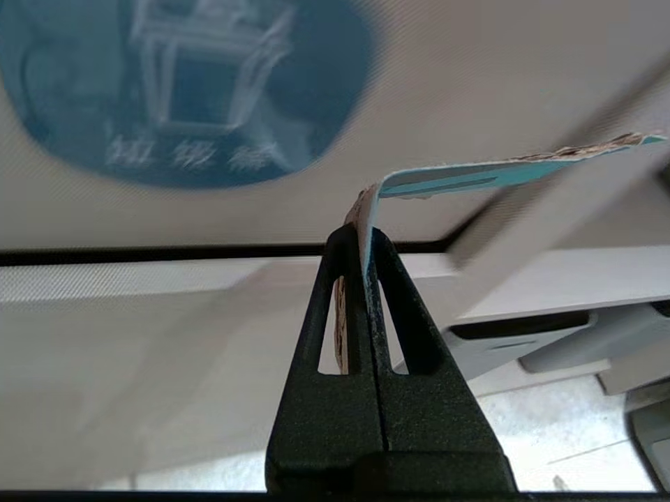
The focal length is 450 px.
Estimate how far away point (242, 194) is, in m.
0.175
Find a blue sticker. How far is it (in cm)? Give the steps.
Pixel: (175, 93)
Edge pixels: (8, 94), (361, 94)
Size in pixels = 361 - 8 = 353 px
True size ≈ 9.4 cm
Distance = focal length × true size / size in pixels = 450 × 9.4 / 353 = 12.0 cm
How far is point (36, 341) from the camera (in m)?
0.211
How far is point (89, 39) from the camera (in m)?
0.102
